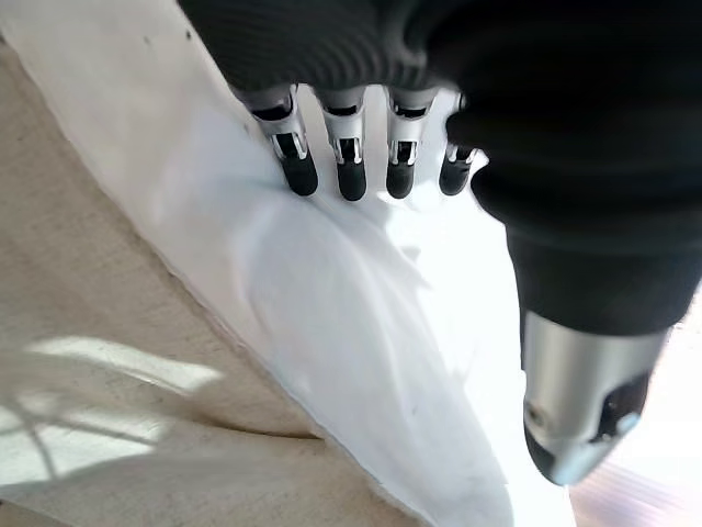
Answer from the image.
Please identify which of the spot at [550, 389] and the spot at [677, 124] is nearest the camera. the spot at [677, 124]
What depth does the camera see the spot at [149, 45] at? about 145 millimetres
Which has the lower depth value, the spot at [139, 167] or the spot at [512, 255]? the spot at [512, 255]
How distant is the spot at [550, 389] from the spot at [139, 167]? about 165 millimetres
